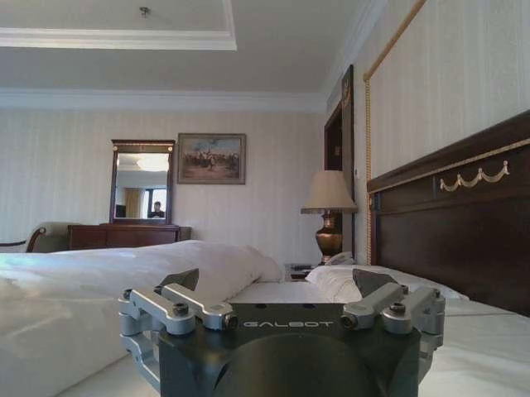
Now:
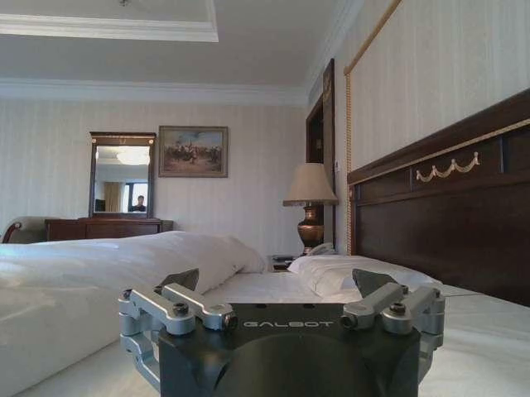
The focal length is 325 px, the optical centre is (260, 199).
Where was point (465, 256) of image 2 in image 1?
[494, 271]
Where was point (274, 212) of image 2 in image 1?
[292, 220]
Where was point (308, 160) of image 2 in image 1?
[326, 168]
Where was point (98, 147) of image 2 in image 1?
[120, 154]
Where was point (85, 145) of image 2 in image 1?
[107, 153]
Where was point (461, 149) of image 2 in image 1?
[489, 157]
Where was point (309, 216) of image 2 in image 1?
[327, 224]
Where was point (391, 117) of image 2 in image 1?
[412, 123]
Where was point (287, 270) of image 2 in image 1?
[305, 280]
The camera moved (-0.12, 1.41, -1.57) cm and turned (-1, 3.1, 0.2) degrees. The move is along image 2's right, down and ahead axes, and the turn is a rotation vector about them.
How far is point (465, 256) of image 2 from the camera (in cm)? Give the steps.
Match in image 1: (494, 271)
Lens distortion: small
Corrected for the turn = (494, 271) rotated by (1, -3.1, -0.2) degrees = (468, 262)
Shift in y = 262 - 256 = 6 px, too small to triangulate
Depth by eye ≈ 100.9 cm
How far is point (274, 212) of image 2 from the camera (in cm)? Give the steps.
Match in image 1: (292, 220)
Lens distortion: small
Corrected for the turn = (292, 220) rotated by (1, -3.1, -0.2) degrees = (274, 214)
Shift in y = 214 - 212 = 2 px, too small to triangulate
Depth by eye ≈ 375.8 cm
